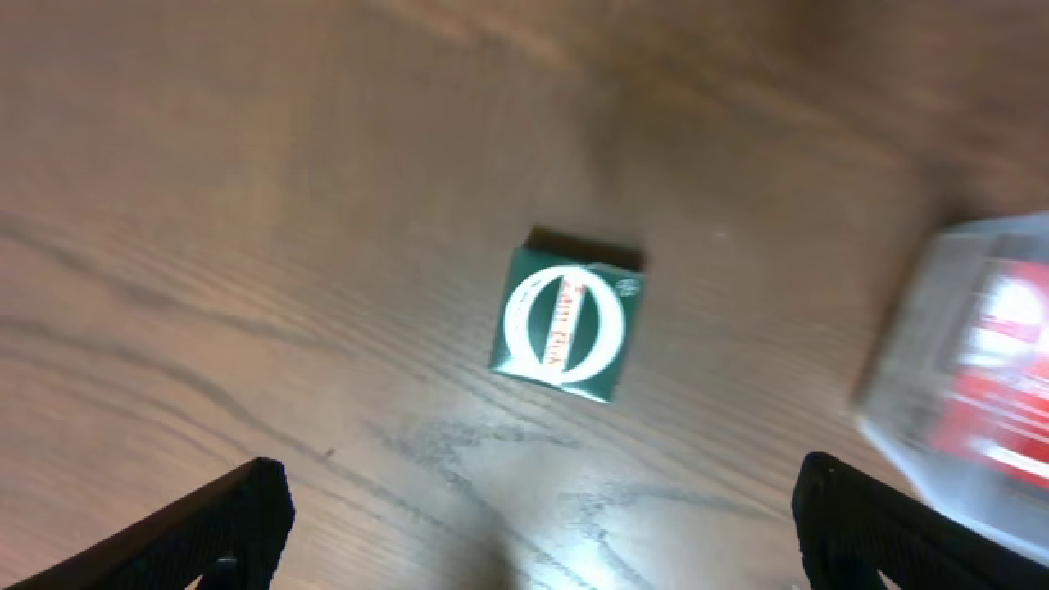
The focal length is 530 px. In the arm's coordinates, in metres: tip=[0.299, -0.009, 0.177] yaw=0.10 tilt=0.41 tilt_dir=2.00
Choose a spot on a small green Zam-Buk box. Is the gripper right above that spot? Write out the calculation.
Small green Zam-Buk box: at (569, 297)
Spot straight below the gripper: (572, 342)
Offset right in the image ~ -0.001 m
Offset up in the image ~ 0.021 m
Image right, in the arm's axes = (cos(yaw), sin(yaw)) = (cos(0.10), sin(0.10)) = (0.995, 0.100)
Image up, in the arm's axes = (-sin(yaw), cos(yaw)) = (-0.100, 0.995)
Move = offset right * image right + offset up * image up = -0.001 * (0.995, 0.100) + 0.021 * (-0.100, 0.995) = (-0.003, 0.021) m
Target = tip + move = (0.299, -0.009) + (-0.003, 0.021) = (0.296, 0.012) m
Length of the move = sqrt((-0.003)**2 + 0.021**2) = 0.021 m
Lined up (within 0.02 m)? 0.021 >= 0.02, so no
